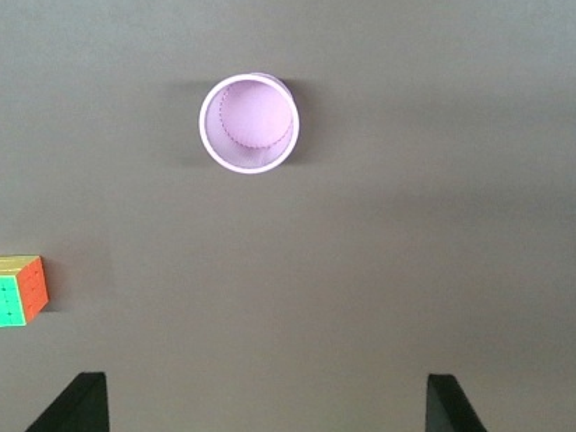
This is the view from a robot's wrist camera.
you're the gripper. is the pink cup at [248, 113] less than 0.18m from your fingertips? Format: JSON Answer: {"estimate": false}
